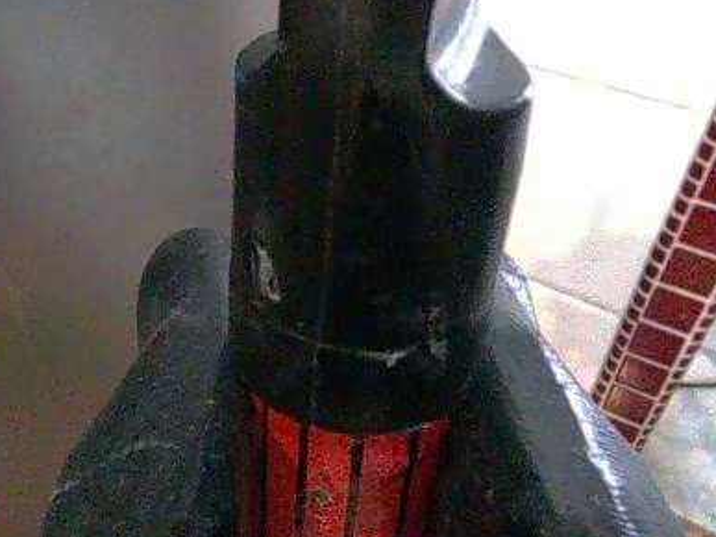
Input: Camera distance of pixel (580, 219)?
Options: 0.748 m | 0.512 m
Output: 0.748 m
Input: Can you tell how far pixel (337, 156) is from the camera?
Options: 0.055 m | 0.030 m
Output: 0.055 m
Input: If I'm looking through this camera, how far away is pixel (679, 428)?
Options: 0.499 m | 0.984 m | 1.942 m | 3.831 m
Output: 0.984 m
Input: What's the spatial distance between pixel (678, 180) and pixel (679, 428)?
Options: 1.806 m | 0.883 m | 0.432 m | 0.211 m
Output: 0.432 m
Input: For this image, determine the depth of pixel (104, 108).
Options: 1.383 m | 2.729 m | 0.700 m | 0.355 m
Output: 0.355 m
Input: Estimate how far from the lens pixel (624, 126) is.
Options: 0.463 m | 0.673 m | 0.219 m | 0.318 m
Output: 0.673 m
